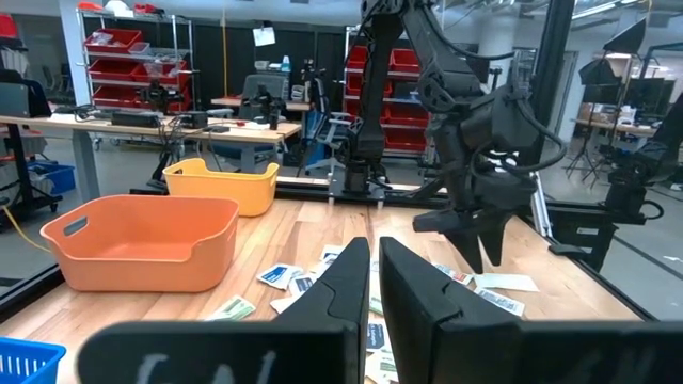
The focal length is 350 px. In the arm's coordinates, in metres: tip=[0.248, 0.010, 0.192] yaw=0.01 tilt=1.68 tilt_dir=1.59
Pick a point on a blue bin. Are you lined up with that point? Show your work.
Blue bin: pixel (32, 357)
Where the gripper would land if it went straight down: below the image
Error right in the image ≈ -0.231 m
Error up in the image ≈ 0.113 m
Image right, in the arm's axes = (cos(yaw), sin(yaw)) = (cos(0.01), sin(0.01)) = (1.000, 0.010)
Image up, in the arm's axes = (-sin(yaw), cos(yaw)) = (-0.010, 1.000)
Move = error right × image right + error up × image up = -0.231 × (1.000, 0.010) + 0.113 × (-0.010, 1.000) = (-0.232, 0.111) m
New position = tip + move = (0.248, 0.010) + (-0.232, 0.111) = (0.016, 0.121) m
Distance to move = √((-0.232)² + 0.111²) = 0.257 m
Lined up (within 0.02 m)? 0.257 ≥ 0.02, so no
